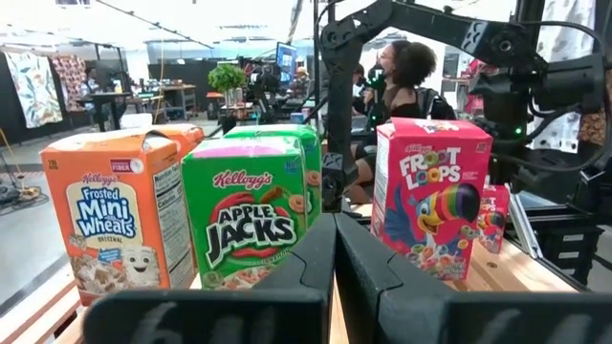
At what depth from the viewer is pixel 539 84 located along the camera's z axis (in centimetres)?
41.8

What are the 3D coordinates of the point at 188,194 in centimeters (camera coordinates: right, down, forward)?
(-7.2, 1.2, 18.6)

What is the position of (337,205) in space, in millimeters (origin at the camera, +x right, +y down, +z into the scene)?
(58, 63, 624)

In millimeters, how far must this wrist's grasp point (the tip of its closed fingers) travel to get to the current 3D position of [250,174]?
86

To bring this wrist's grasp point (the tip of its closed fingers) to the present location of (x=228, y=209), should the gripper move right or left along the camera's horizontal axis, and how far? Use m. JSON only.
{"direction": "left", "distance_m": 0.059}

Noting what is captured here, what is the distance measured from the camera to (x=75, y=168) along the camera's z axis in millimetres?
198

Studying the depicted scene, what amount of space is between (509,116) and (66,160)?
1.705ft

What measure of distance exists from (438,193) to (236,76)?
6.240 feet

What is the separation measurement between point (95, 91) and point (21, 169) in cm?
170.3

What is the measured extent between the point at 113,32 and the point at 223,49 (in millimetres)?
1637

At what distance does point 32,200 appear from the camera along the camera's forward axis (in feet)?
10.17

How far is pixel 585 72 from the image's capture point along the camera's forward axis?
0.39 meters

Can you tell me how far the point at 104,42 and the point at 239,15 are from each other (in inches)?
83.03

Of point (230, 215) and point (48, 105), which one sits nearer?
point (230, 215)

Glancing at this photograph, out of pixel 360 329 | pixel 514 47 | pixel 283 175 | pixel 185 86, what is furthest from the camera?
pixel 185 86

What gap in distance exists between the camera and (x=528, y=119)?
0.46 m

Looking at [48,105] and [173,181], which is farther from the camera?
[48,105]

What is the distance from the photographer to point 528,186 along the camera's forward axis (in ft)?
1.52

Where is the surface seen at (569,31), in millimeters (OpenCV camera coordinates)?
(2118, -1165, 2485)

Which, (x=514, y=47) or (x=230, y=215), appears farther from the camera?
(x=514, y=47)

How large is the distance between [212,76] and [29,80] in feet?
16.70

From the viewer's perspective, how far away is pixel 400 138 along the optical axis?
0.709 feet

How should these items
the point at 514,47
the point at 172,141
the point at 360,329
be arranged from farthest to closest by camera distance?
the point at 514,47 → the point at 172,141 → the point at 360,329

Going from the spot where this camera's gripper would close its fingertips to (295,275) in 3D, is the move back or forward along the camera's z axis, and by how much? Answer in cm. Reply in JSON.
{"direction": "back", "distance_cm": 4.7}

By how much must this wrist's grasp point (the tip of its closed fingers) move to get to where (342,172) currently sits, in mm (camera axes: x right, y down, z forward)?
(55, -23, 476)

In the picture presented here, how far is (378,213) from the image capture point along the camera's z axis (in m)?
0.26

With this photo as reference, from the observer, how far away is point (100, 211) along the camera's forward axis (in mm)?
204
